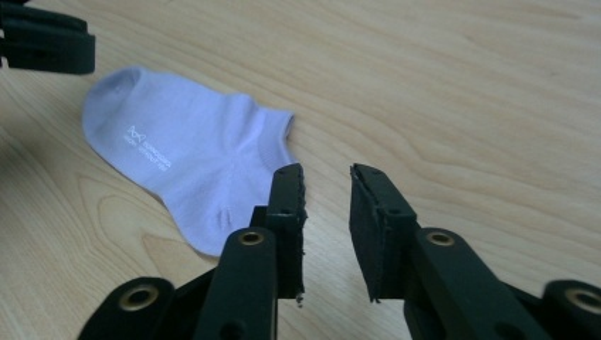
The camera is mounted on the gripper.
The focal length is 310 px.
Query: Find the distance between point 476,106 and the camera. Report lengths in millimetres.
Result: 181 millimetres
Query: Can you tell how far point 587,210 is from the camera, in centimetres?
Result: 14.0 centimetres
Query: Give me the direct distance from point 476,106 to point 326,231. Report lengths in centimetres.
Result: 11.7 centimetres
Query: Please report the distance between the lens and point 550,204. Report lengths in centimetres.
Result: 14.4 centimetres
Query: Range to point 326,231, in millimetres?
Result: 153 millimetres
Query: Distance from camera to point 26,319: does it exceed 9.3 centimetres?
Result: yes
